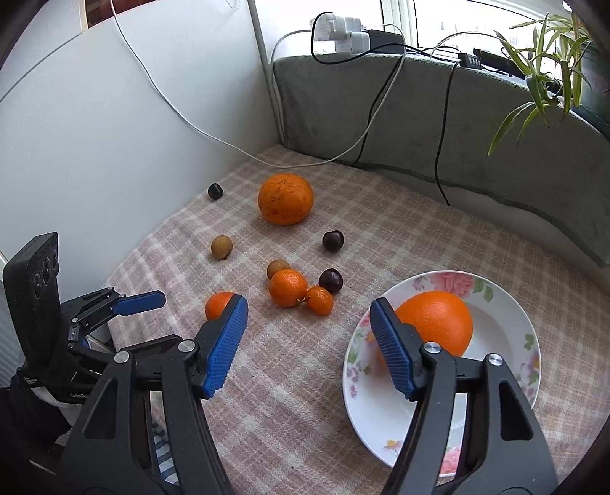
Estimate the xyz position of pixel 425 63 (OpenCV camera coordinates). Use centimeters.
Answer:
(14.9, -22.3, 20.1)

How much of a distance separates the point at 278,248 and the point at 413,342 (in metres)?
0.223

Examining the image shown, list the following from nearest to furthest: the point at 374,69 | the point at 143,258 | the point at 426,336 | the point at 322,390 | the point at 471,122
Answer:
the point at 426,336 → the point at 322,390 → the point at 471,122 → the point at 374,69 → the point at 143,258

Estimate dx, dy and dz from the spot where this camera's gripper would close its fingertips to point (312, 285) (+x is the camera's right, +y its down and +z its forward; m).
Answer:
(0.005, 0.009, 0.114)

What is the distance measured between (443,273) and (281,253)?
0.593 ft

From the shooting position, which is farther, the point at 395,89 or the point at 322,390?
the point at 395,89

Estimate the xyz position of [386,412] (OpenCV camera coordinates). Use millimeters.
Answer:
(59, 126, 130)

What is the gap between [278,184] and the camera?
0.286m

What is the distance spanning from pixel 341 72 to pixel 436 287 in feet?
1.063

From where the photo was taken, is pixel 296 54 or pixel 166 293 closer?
pixel 166 293

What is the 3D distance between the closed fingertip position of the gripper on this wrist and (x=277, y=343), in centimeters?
9.6

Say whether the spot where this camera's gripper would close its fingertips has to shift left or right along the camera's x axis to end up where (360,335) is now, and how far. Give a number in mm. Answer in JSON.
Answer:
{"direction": "right", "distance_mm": 40}

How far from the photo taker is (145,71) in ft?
0.744

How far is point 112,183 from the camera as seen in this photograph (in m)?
0.274

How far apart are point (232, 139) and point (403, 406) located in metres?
0.488

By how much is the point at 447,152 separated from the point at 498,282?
7.22 inches

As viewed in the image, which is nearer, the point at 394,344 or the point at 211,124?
the point at 394,344

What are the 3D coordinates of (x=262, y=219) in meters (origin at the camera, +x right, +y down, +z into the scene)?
(-0.062, -0.031, 0.326)

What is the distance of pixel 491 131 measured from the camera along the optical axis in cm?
19.8

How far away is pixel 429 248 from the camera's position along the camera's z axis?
0.249 metres

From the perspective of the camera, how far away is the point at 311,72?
323 mm

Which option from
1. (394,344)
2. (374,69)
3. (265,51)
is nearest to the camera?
(394,344)

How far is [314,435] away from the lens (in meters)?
0.137

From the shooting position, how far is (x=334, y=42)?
0.947 ft

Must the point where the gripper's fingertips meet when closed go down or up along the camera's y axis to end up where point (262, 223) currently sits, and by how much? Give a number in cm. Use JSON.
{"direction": "up", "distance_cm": 6.0}

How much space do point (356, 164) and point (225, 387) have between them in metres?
0.376

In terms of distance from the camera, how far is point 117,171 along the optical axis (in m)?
0.274
